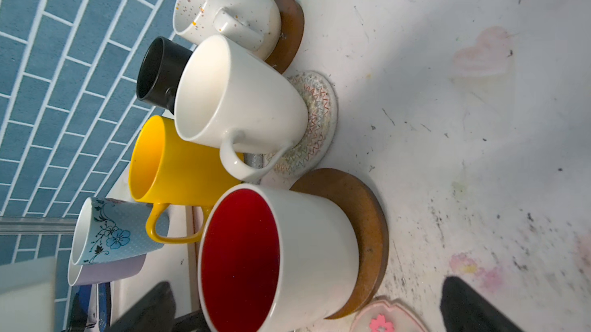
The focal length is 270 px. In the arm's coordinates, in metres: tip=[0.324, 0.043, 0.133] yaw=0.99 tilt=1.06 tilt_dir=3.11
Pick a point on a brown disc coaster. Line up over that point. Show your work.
Brown disc coaster: at (363, 228)
Spot straight below the gripper: (429, 272)
Error right in the picture ≈ -0.039 m
Error up in the picture ≈ 0.027 m
Picture right, in the arm's axes = (cos(yaw), sin(yaw)) = (cos(0.99), sin(0.99)) = (0.549, 0.836)
Picture up, in the arm's axes = (-sin(yaw), cos(yaw)) = (-0.836, 0.549)
Move = error right × picture right + error up × picture up = -0.039 × (0.549, 0.836) + 0.027 × (-0.836, 0.549) = (-0.044, -0.018) m
New position = tip + move = (0.324, 0.043) + (-0.044, -0.018) = (0.280, 0.025) m
Distance to move = √((-0.044)² + (-0.018)²) = 0.048 m
Already lined up (within 0.02 m)? 0.048 ≥ 0.02, so no
